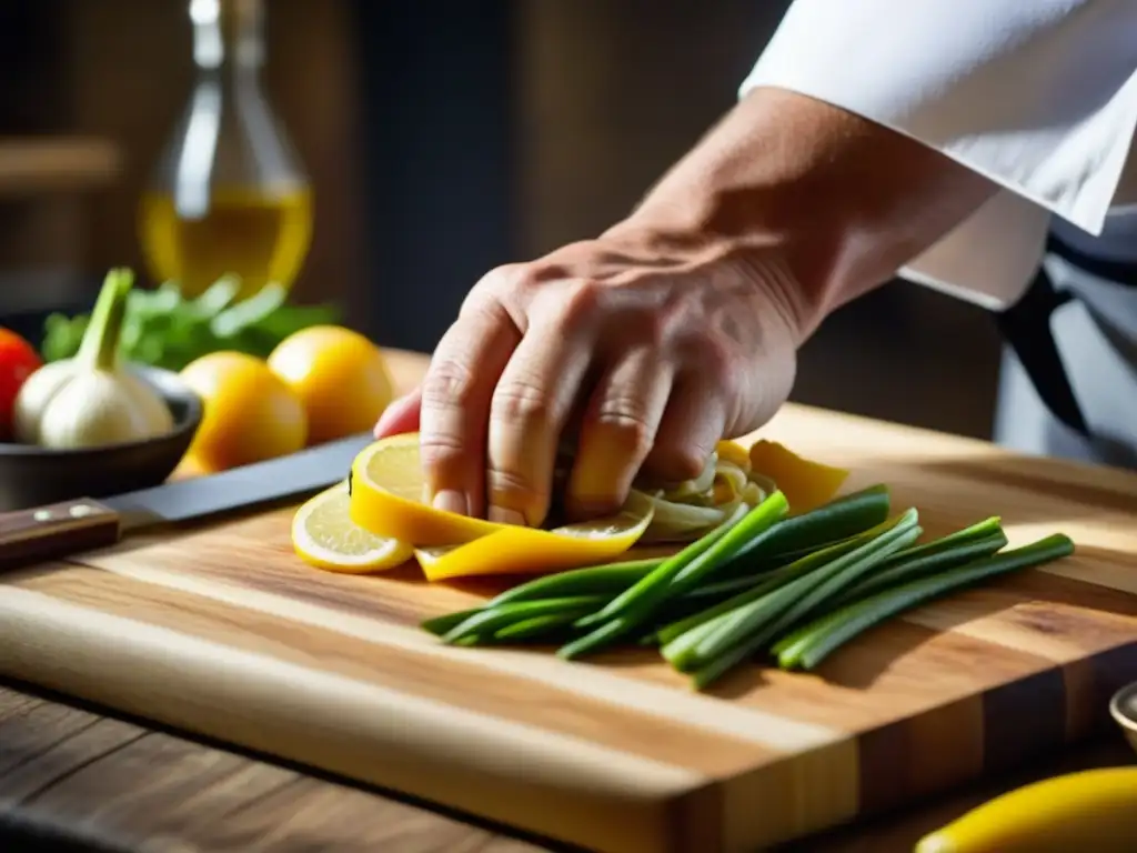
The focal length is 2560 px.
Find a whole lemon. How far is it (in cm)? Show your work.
Location: (334, 379)
Edge pixels: (292, 333), (374, 424)
Apparent size = √((374 − 292)² + (424 − 333)²) = 122 px
Real size ≈ 4.5 cm
Depth = focal length × real size ÷ apparent size = 2560 × 4.5 ÷ 122 = 94.4 cm
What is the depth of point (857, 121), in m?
0.853
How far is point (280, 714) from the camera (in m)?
0.683
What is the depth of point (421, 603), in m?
0.743
